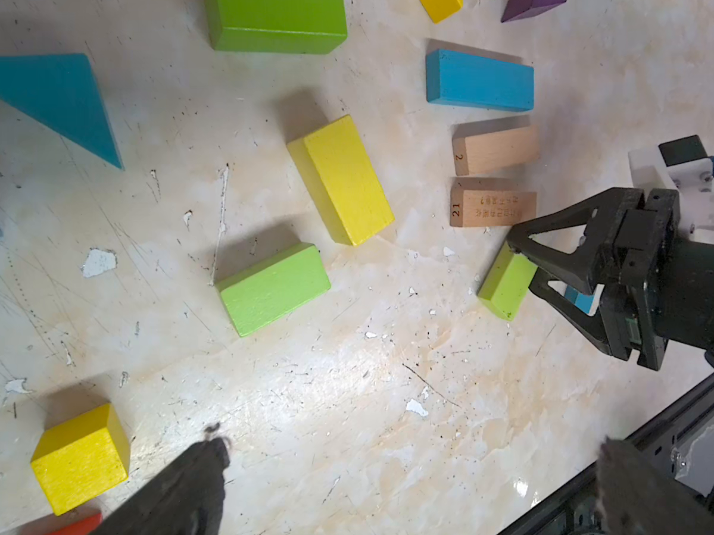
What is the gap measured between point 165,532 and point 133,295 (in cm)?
13.6

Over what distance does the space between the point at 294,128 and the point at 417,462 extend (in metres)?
0.228

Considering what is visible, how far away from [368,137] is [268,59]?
6.8cm

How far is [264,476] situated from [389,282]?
0.127 m

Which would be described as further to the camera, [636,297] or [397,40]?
[397,40]

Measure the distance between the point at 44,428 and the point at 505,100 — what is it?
305mm

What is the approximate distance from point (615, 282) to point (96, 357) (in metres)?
0.268

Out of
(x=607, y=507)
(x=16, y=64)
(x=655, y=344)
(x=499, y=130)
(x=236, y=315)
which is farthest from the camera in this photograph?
(x=499, y=130)

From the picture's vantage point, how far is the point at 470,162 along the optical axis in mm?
260

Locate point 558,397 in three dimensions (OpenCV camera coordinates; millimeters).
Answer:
(188, 112, 358)

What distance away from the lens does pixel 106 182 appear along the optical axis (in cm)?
19.0

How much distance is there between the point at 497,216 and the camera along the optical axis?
0.276 metres

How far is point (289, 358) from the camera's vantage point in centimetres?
23.9

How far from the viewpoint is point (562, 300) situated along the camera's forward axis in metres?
0.291

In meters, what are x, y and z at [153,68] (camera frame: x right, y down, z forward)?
(-0.092, -0.087, 0.191)

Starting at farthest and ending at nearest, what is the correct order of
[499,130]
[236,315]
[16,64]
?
[499,130], [236,315], [16,64]

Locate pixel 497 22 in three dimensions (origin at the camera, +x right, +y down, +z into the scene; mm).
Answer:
(104, -169, 274)

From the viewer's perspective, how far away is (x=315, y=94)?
0.736 feet

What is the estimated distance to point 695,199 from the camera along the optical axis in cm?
24.0

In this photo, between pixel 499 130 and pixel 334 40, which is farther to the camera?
pixel 499 130

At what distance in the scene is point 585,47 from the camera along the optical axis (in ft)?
1.049

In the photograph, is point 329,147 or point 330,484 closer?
point 329,147

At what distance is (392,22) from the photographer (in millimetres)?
238
